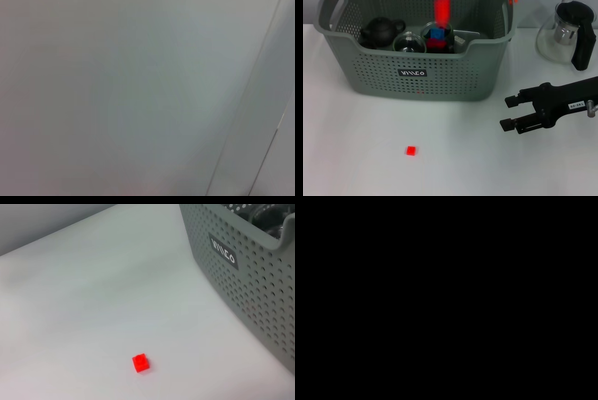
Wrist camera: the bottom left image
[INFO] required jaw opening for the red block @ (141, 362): 0.7 in
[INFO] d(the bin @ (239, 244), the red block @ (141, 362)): 7.0 in
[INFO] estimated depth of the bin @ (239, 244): 11.8 in
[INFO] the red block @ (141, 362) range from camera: 15.3 in
